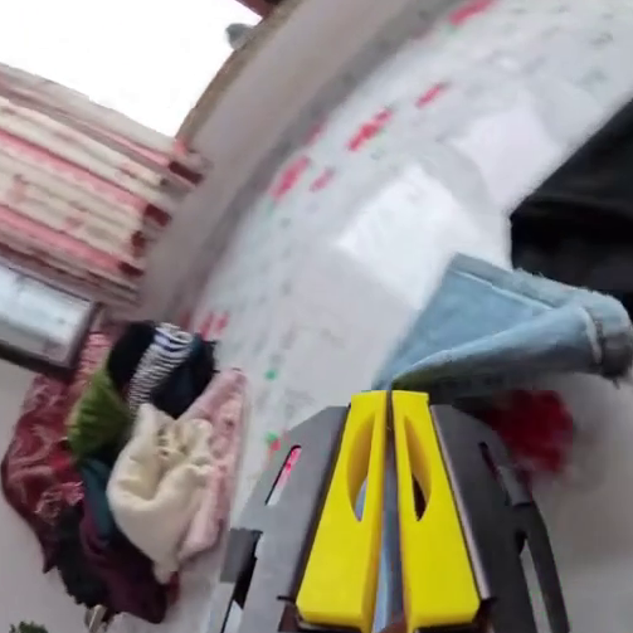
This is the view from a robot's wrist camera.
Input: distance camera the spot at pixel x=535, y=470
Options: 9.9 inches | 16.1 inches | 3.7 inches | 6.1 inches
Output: 9.9 inches
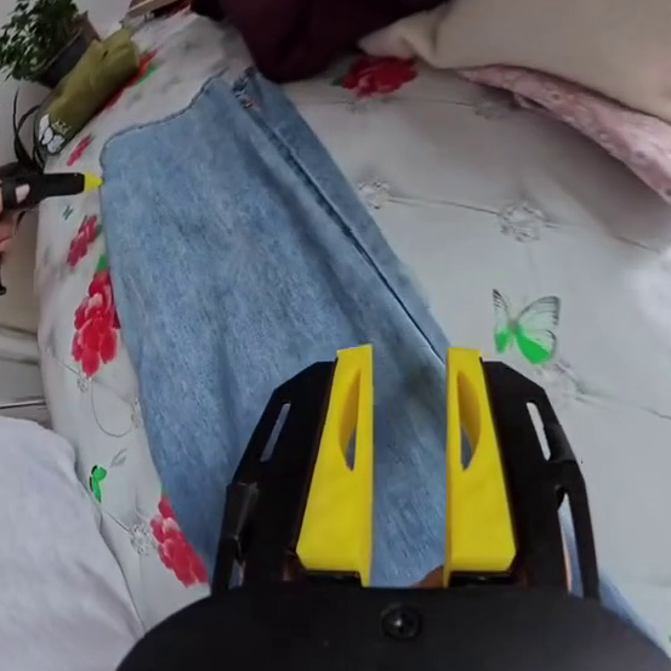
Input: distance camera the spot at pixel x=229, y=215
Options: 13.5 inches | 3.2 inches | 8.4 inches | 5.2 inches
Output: 13.5 inches
